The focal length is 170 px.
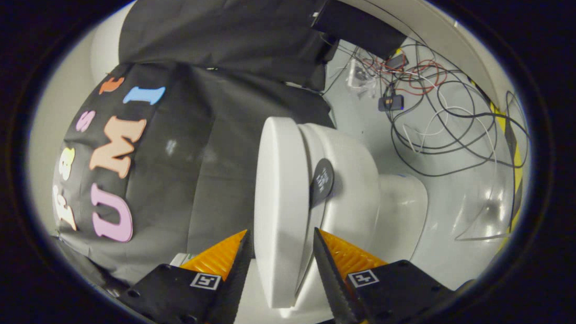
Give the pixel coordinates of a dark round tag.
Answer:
(322, 181)

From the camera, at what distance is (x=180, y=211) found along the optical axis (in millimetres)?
553

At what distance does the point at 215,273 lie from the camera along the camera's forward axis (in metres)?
0.070

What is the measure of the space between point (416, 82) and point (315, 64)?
2.449 feet

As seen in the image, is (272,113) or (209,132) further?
(272,113)

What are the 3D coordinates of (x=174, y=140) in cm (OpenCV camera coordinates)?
(-50.4, -11.5, 63.7)

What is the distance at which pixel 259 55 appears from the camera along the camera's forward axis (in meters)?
0.815

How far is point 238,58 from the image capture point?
82.4 centimetres

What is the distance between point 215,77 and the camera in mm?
819

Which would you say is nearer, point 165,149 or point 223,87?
point 165,149

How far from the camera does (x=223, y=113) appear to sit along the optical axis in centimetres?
77.5

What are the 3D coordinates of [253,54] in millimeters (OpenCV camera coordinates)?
(-197, -731, 809)

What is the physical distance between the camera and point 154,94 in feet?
2.118

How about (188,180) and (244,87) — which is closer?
(188,180)

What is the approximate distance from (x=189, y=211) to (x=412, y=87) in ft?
2.882

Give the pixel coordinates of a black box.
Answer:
[359, 27]

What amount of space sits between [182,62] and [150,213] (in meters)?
1.034

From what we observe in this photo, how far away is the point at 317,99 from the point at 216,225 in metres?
0.982

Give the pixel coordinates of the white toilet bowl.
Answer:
(351,191)

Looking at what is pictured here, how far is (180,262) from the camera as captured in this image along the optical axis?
0.296 metres

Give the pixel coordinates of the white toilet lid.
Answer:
(280, 181)
